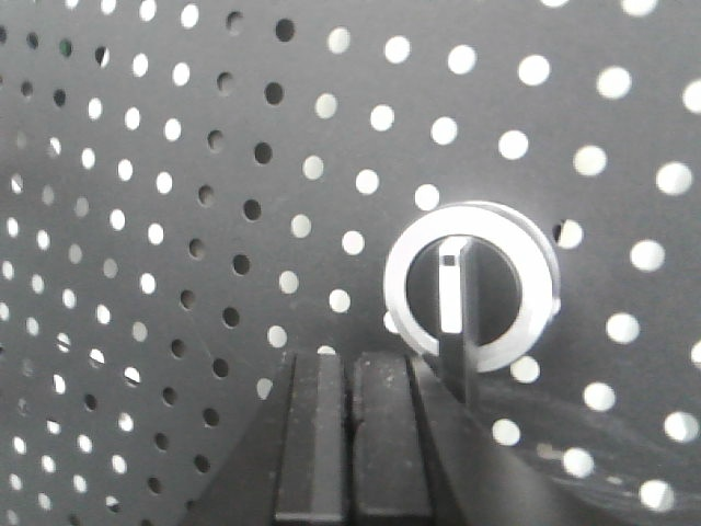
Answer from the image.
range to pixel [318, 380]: 10 cm
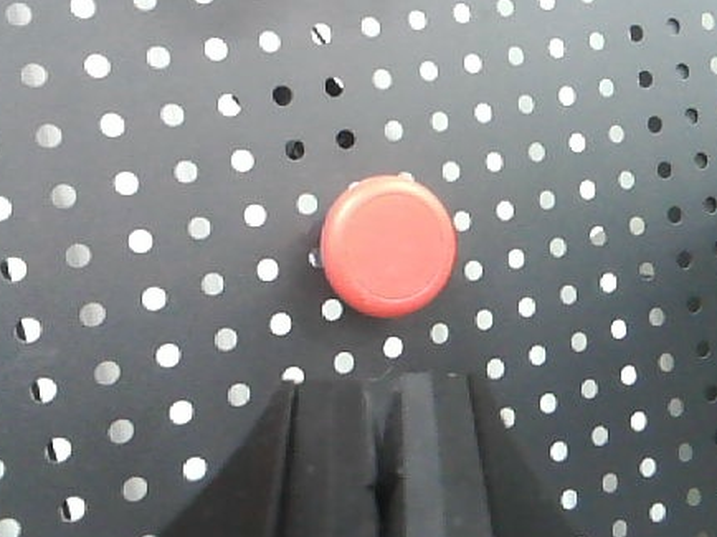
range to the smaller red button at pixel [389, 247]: 22 cm
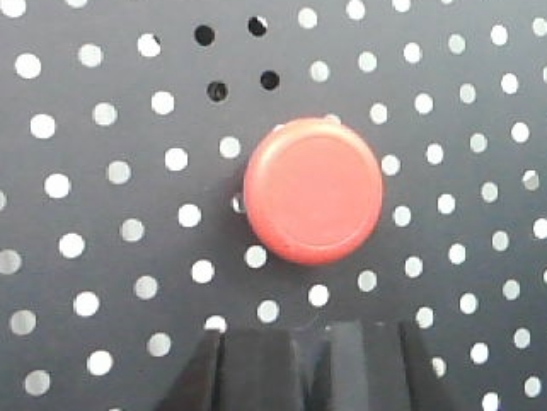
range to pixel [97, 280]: 22 cm
